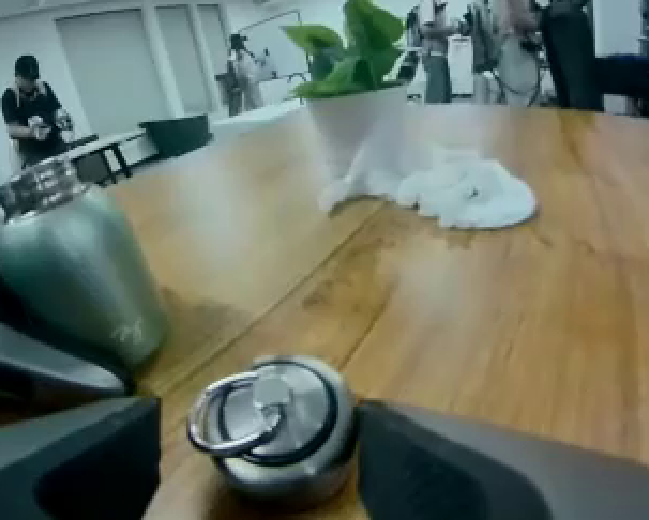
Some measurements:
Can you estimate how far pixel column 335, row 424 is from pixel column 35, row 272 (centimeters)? 13.2 cm
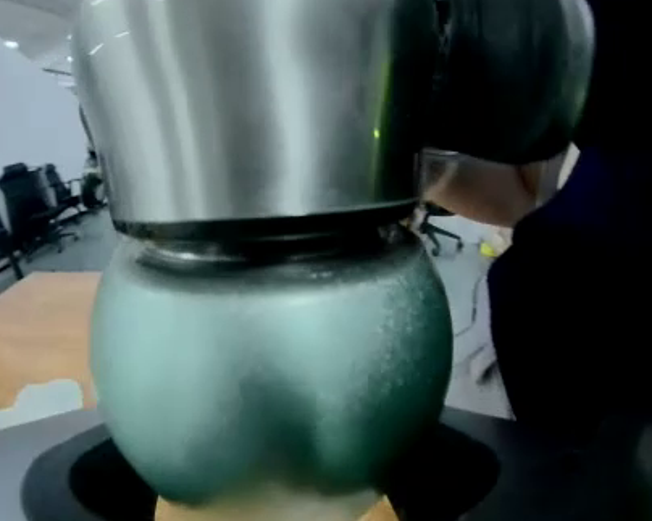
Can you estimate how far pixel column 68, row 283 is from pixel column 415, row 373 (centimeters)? 80.0 cm
